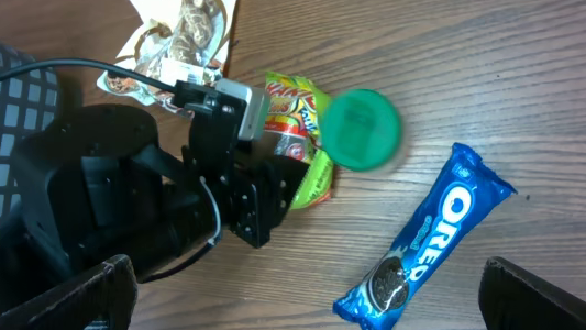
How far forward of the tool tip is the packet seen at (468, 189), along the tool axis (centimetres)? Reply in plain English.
Along where the gripper points, the separation between its tips and the packet seen at (468, 189) is 18 cm.
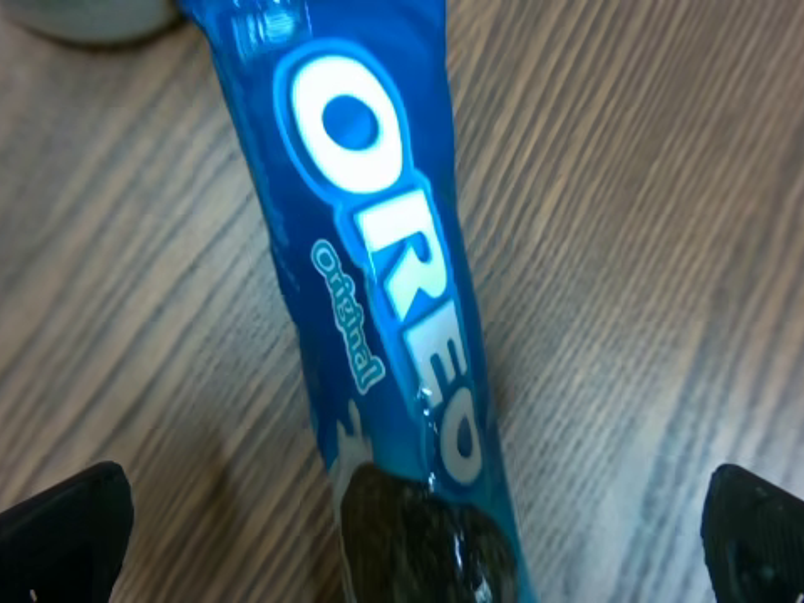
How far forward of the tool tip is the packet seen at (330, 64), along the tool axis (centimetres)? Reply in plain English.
Along where the gripper points, the separation between its tips and the packet seen at (330, 64) is 5 cm.
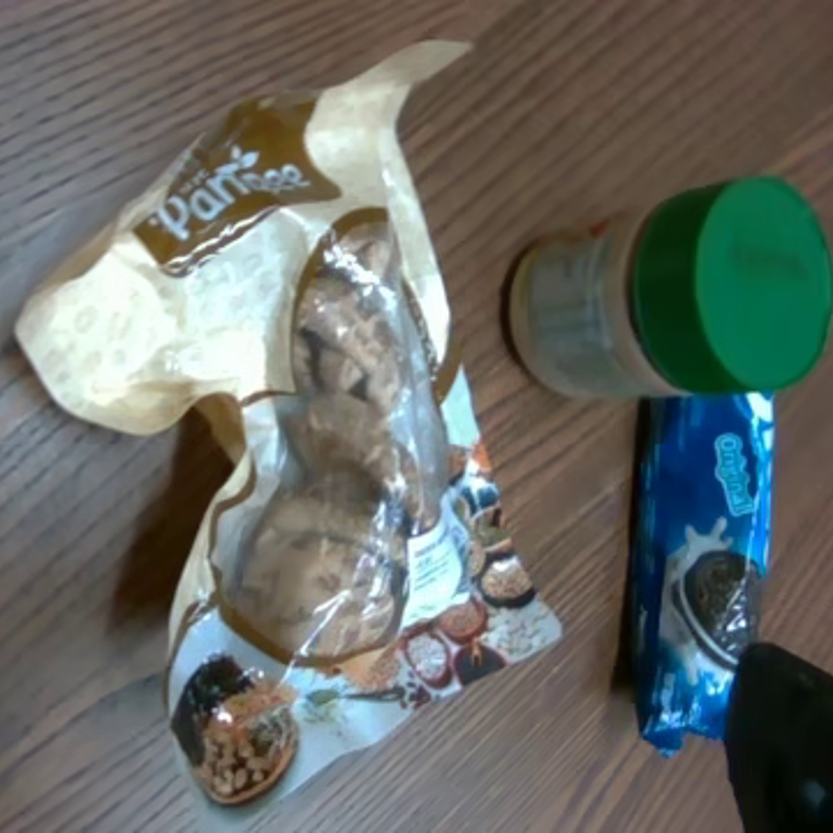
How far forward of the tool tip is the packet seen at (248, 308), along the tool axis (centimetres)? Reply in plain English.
Along where the gripper points, the separation between its tips and the packet seen at (248, 308) is 13 cm.
